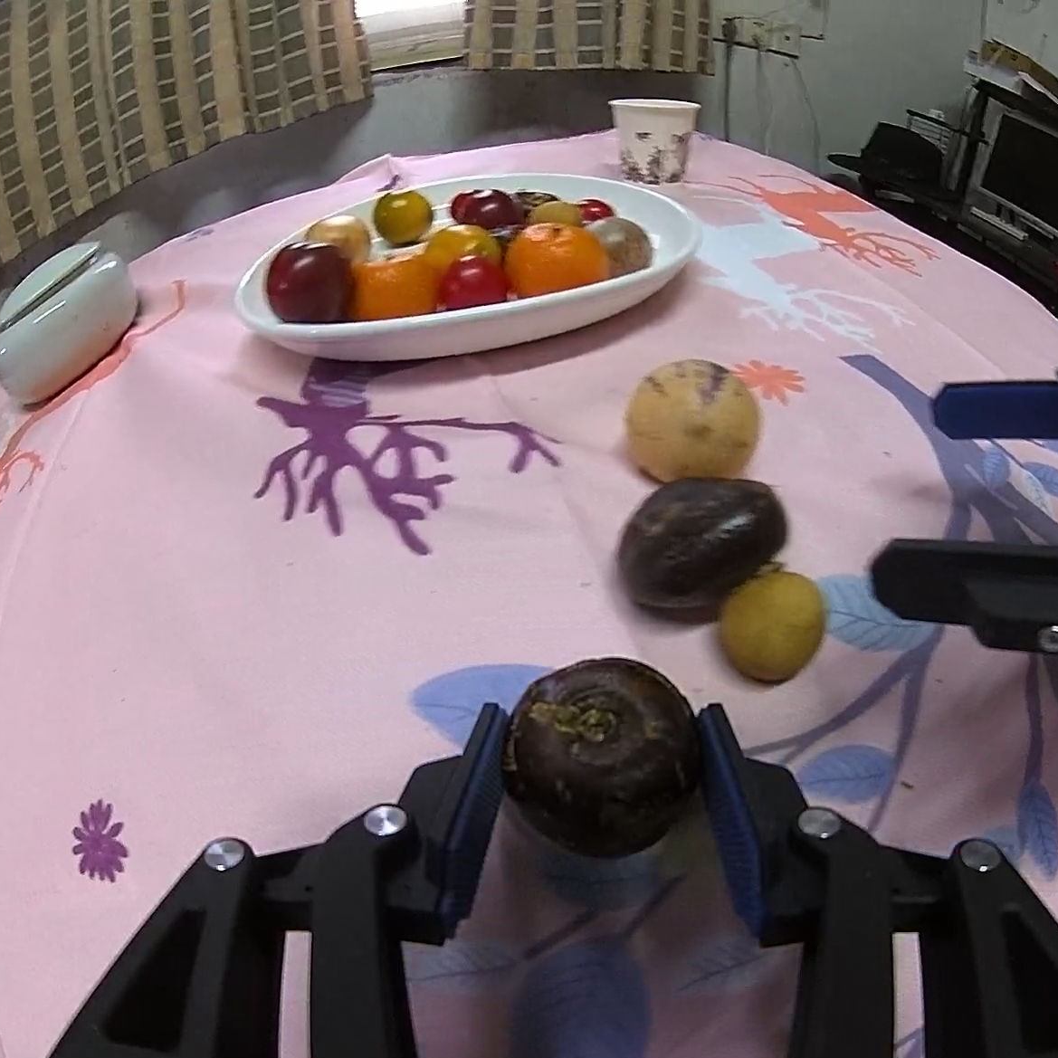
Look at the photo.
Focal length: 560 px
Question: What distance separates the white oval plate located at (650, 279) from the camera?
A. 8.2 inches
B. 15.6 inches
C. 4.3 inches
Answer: A.

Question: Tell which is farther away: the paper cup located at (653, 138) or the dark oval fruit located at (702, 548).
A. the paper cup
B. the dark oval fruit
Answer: A.

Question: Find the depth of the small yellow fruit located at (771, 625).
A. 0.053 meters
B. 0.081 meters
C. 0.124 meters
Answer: C.

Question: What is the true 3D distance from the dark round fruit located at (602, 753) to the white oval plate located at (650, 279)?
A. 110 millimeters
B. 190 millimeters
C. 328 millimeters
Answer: B.

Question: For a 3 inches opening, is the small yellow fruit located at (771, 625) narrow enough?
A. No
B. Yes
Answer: B.

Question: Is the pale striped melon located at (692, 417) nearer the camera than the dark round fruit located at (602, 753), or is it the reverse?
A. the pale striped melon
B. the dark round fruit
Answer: B.

